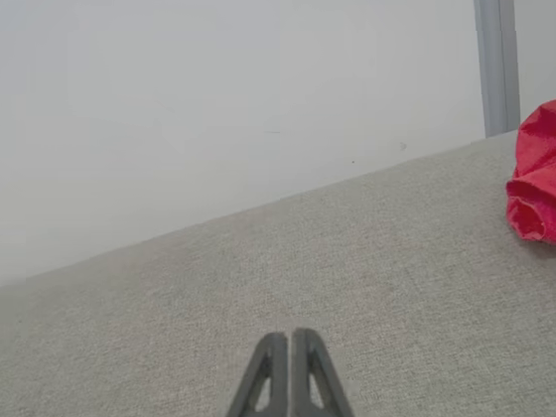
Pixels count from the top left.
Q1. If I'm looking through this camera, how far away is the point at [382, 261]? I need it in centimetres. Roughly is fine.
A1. 30

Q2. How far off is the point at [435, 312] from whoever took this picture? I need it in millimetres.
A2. 247

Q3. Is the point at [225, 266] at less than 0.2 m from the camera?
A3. No

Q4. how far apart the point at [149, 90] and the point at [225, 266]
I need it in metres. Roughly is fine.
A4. 0.31

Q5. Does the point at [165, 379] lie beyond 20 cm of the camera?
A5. Yes

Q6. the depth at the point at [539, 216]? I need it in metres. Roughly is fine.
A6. 0.27

